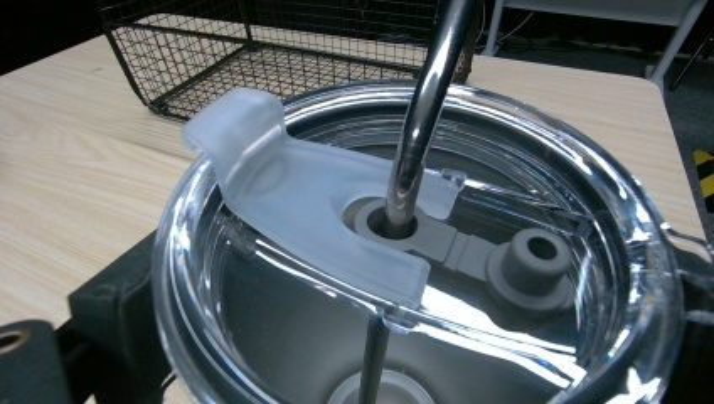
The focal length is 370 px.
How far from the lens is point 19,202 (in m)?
0.314

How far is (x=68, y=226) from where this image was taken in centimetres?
29.2

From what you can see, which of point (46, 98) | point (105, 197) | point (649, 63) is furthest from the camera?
point (649, 63)

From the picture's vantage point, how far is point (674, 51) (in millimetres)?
1454

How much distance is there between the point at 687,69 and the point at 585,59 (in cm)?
42.9

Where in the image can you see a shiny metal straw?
(426, 108)

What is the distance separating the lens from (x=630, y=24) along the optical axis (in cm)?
176.0

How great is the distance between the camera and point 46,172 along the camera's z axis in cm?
34.3

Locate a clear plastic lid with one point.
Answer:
[590,209]

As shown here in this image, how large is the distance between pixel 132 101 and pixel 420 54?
1.199ft

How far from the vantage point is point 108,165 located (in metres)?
0.347

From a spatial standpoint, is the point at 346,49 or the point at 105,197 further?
the point at 346,49

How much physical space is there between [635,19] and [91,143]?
1909mm

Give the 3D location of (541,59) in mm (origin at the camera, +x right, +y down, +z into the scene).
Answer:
(909, -697, 1788)

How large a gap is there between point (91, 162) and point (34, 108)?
0.549 ft

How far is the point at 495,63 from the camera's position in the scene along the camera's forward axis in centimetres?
46.9

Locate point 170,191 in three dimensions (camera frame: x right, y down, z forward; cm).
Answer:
(-16.2, -0.9, 31.8)

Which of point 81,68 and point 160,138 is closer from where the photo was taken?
point 160,138

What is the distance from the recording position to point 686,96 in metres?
1.589
